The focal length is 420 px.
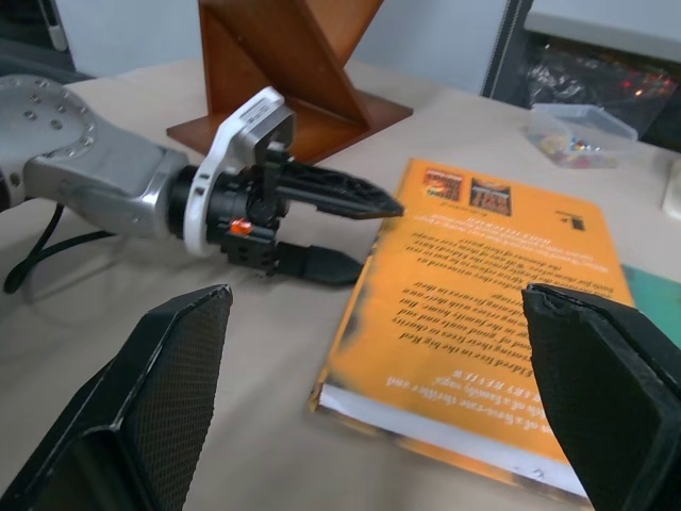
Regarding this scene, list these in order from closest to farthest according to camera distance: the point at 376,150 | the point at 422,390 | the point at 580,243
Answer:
1. the point at 422,390
2. the point at 580,243
3. the point at 376,150

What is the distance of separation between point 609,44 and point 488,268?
0.71 metres

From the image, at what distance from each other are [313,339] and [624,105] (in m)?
0.95

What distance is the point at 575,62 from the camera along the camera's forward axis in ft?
2.90

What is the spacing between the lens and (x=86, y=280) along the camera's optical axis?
29.8cm

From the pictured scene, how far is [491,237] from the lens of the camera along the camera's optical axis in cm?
29.5

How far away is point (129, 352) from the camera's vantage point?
0.07 meters

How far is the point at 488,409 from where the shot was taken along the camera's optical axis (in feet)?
0.65

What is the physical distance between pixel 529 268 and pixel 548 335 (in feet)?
0.67

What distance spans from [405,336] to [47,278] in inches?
10.06

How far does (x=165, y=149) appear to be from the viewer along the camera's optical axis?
0.890 feet

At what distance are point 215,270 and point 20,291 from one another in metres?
0.13

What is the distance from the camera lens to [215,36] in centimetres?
49.2

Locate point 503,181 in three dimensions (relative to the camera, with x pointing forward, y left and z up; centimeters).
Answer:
(35.6, -14.5, 6.3)

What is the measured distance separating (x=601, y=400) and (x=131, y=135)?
0.28 metres

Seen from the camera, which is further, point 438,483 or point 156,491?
point 438,483

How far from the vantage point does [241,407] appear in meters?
0.23

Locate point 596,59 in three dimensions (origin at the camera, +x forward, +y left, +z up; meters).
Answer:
(0.864, -0.548, 0.410)

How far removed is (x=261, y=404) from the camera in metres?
0.24

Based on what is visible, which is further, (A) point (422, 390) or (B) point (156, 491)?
(A) point (422, 390)

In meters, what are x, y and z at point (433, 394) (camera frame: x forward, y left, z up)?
(0.201, -0.048, -0.067)

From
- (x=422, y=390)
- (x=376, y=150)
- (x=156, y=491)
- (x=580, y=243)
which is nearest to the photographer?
(x=156, y=491)

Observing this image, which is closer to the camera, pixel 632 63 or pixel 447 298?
pixel 447 298
